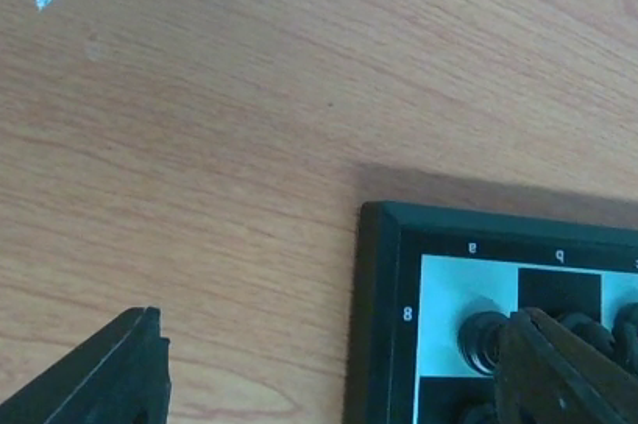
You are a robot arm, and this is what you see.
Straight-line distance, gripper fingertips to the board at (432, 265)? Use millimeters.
84
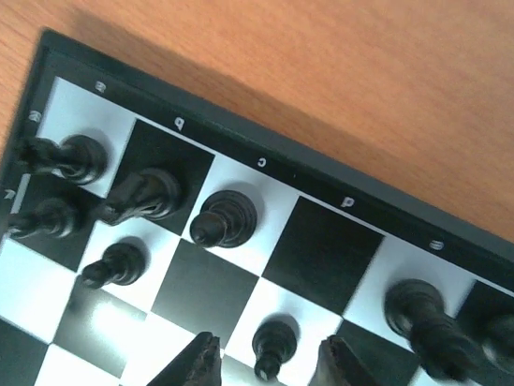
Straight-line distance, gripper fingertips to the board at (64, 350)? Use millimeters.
96
